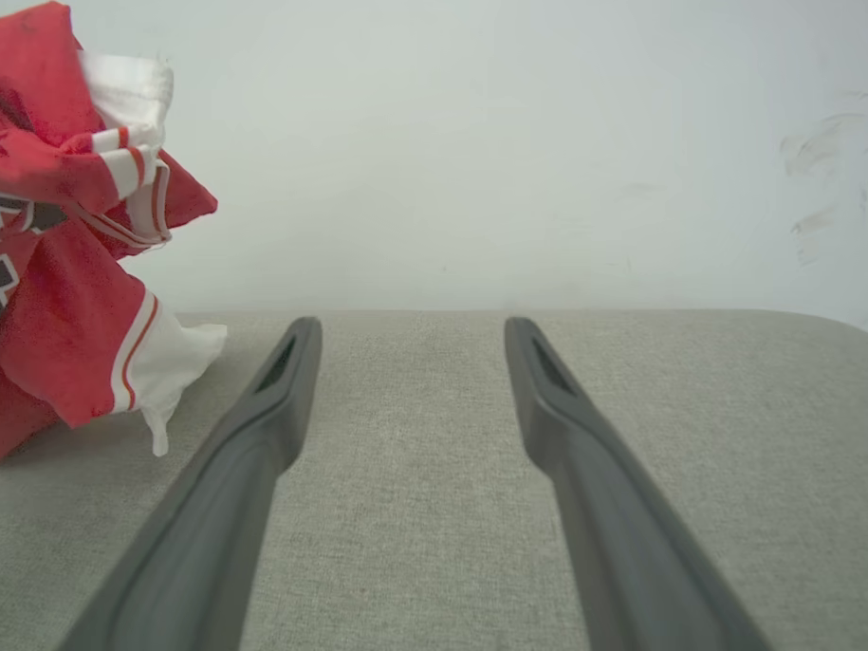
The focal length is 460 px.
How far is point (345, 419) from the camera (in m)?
0.325
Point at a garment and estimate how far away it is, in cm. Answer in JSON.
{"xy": [38, 252], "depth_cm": 23.9}
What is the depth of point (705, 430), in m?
0.295
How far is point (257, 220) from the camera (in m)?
0.619
